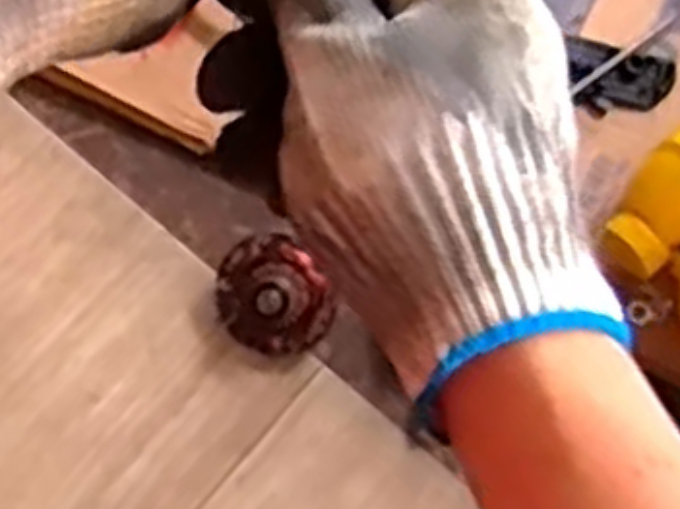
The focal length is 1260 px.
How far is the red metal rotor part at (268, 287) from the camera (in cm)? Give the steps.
Endpoints: (275, 230), (275, 359)
Real span ≈ 8.1 cm
Span in the image = 359 - 230 = 129 px
Depth = focal length · real span / span in the image = 1260 · 8.1 / 129 = 79.1 cm
